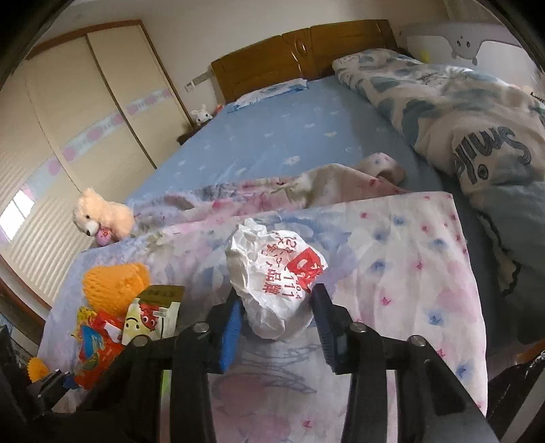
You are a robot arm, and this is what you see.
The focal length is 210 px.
**The surface at (250, 171) nearer to the lens than the surface at (214, 82)?**
yes

**Could you estimate how far the surface at (378, 159) is from the camera? Answer in a sentence.**
It's roughly 0.267 meters from the lens.

**Could you estimate how far the surface at (343, 196) is from the camera? Tell me briefly.**
Looks like 0.266 meters.

**how far away is the surface at (214, 82) from the surface at (343, 196)
Tell me briefly.**
approx 2.252 meters

**the depth at the surface at (146, 122)? Tell me briefly.**
Maybe 1.532 meters.

**What's the z-distance of the surface at (115, 257) from the camera? Answer in a sentence.**
Its depth is about 0.310 meters.

**How far back from the lens is the surface at (273, 54)? Answer in a sentence.**
I'd estimate 1.406 meters.

